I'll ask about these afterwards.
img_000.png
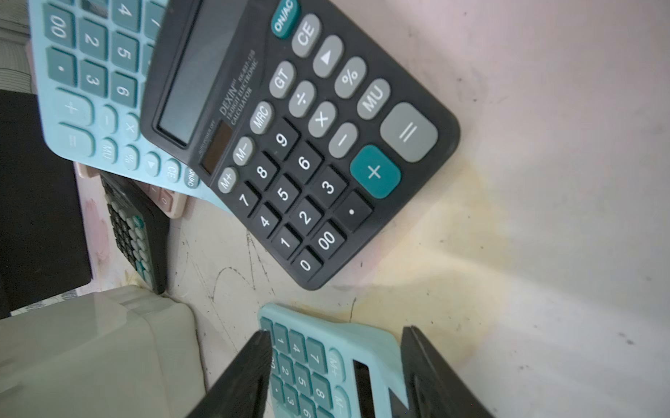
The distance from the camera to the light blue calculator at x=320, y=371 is 0.148 meters.
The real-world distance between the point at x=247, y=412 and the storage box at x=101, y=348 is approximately 0.214 meters.
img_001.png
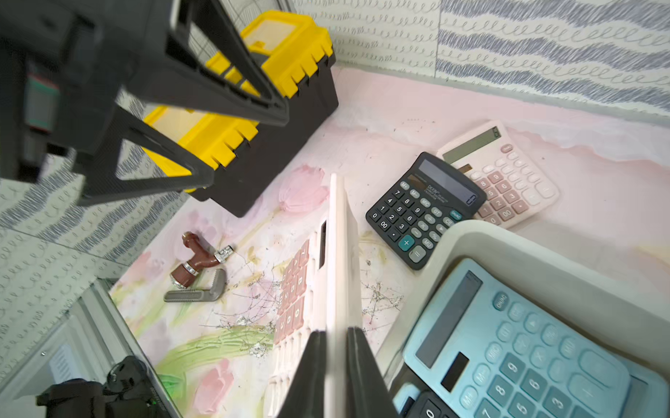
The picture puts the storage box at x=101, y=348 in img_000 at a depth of 0.203 meters.
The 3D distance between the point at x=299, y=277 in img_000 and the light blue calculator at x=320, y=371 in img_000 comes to 0.054 meters.
